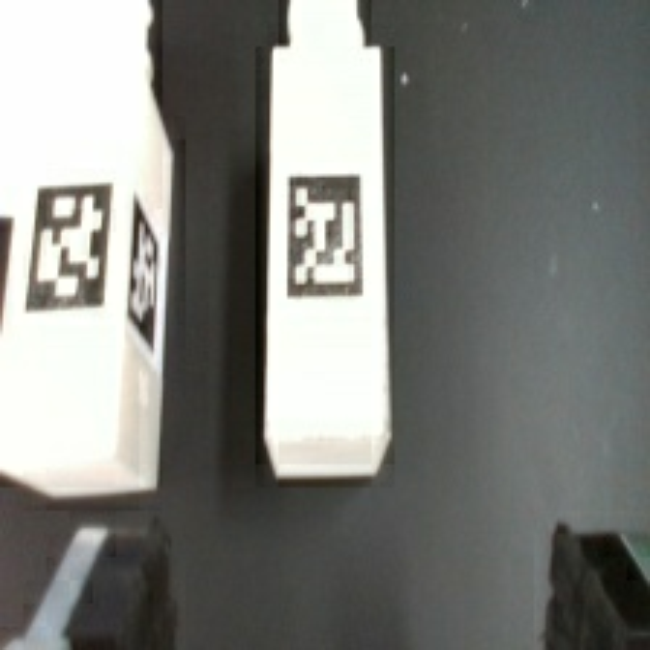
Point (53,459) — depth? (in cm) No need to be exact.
11 cm
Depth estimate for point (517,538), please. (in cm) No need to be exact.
14 cm
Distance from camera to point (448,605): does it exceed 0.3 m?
nope
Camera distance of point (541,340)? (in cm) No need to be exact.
15 cm
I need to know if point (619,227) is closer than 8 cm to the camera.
nope
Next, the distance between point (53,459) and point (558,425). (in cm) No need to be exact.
14 cm
